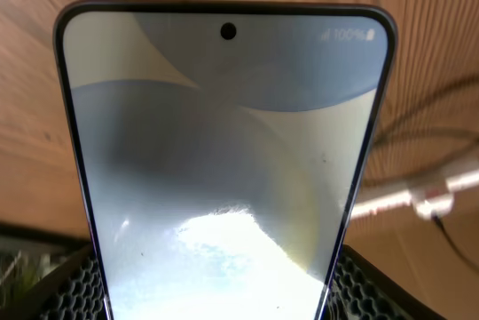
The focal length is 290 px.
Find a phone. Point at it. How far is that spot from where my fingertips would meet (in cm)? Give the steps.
Where the fingertips would meet: pixel (204, 262), depth ≈ 9.5 cm
Phone: pixel (223, 94), depth ≈ 6.7 cm
Forward = object depth - fingertip depth = 6.7 - 9.5 = -2.8 cm
Right of the fingertips ≈ 0.5 cm
Down from the fingertips ≈ -4.9 cm
Distance = √(forward² + right² + down²) = √((-2.8)² + 0.5² + (-4.9)²) = 5.7 cm
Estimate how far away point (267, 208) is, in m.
0.080
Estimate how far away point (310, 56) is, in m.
0.064
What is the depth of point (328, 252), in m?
0.086
